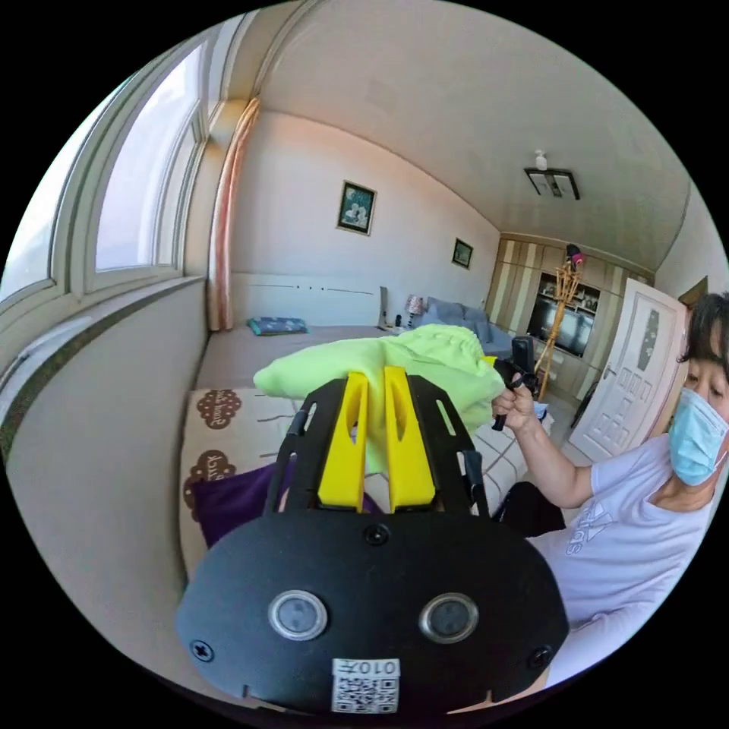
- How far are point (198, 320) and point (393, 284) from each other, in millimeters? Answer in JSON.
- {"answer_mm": 2926}
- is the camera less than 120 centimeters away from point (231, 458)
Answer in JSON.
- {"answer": true}
